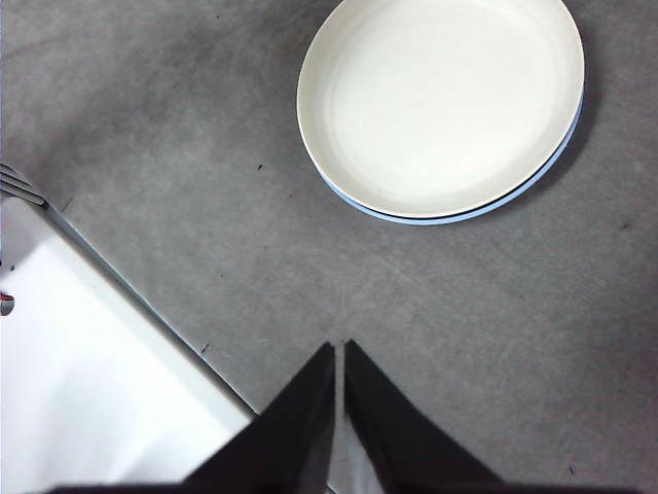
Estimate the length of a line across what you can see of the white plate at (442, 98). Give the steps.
Physical span ~ 19.7 cm
Opposite edges: (297, 112), (579, 112)
Apparent span = 579 - 297 = 282 px
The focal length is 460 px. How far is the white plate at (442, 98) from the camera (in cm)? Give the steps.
Distance from the camera = focal length * physical span / apparent span = 460 * 19.7 / 282 = 32.1 cm
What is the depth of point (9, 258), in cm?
46.0
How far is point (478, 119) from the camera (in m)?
0.342
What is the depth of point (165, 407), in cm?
36.4
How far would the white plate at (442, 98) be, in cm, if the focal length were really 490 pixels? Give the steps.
Distance from the camera = focal length * physical span / apparent span = 490 * 19.7 / 282 = 34.2 cm
